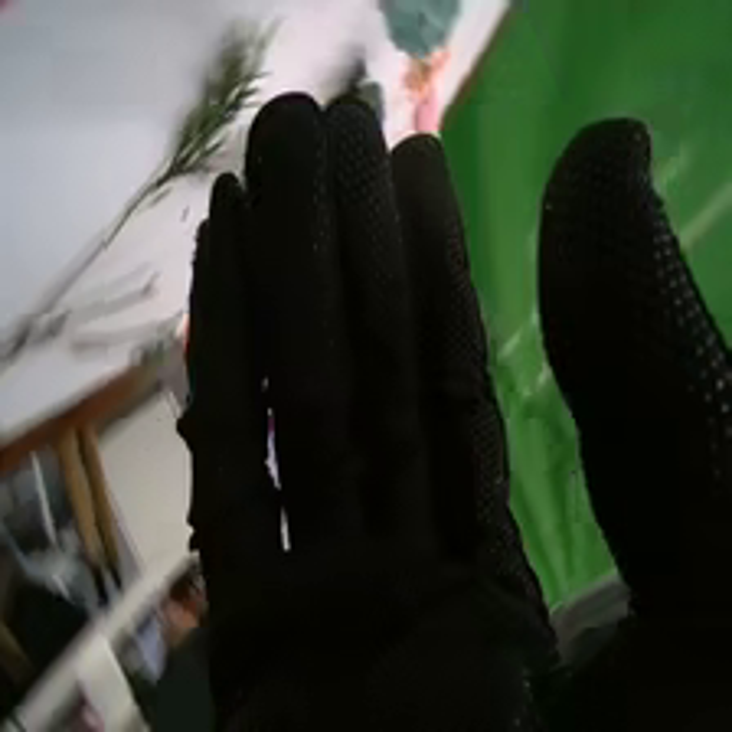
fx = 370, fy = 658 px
> In three-dimensional space, how far apart are the point at (459, 106) and the point at (540, 76), in m? Leave out the unit.
0.27
> Estimate the distance that separates the point at (563, 580) and the point at (560, 423). Measure in m. Leave out the unit.
0.39
> camera to the point at (540, 76) distance pls
Measure in m. Leave out the unit.
1.21
